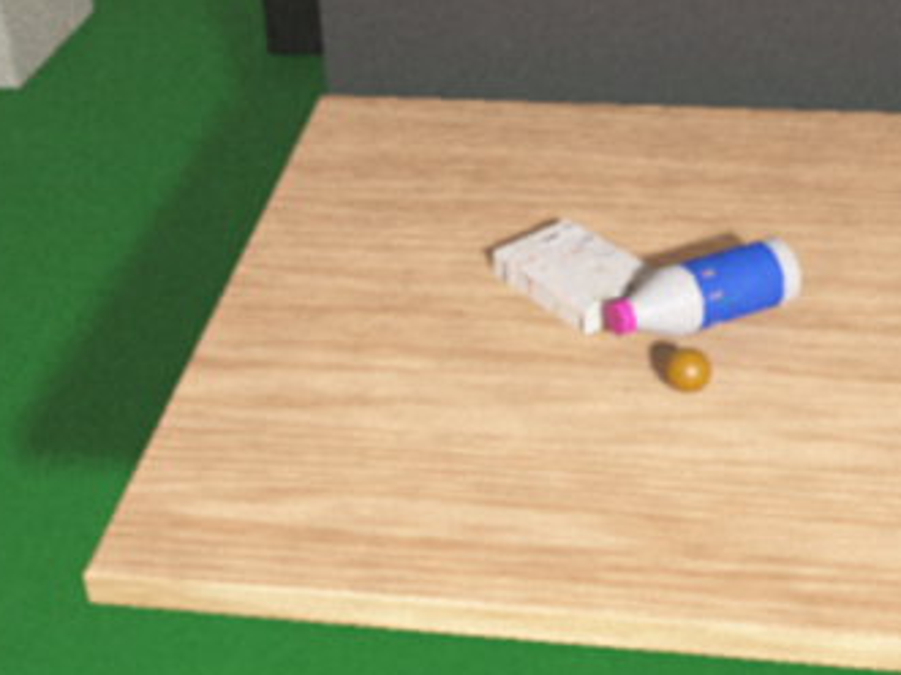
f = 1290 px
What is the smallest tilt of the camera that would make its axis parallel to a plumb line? 54 deg
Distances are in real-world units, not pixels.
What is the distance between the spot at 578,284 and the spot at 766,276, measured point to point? 16.1 cm
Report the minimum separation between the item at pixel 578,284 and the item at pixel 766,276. 1.1 cm
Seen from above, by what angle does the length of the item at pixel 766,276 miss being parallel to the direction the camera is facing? 66 deg
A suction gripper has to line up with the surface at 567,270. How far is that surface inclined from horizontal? 0 deg
